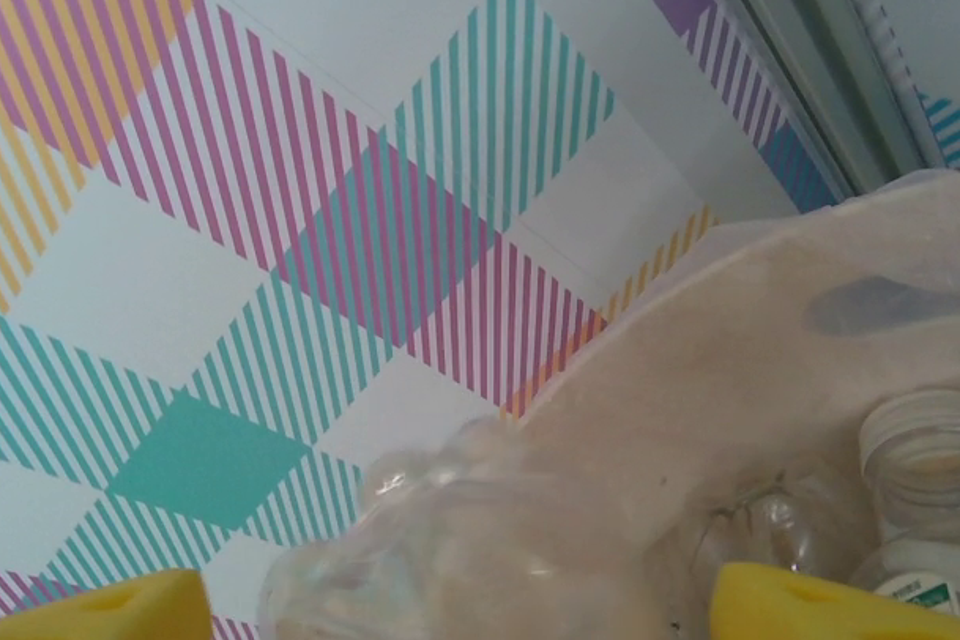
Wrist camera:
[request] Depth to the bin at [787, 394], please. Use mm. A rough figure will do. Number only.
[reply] 214
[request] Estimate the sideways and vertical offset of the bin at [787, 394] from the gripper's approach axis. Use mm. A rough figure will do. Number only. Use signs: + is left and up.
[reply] (-116, -32)
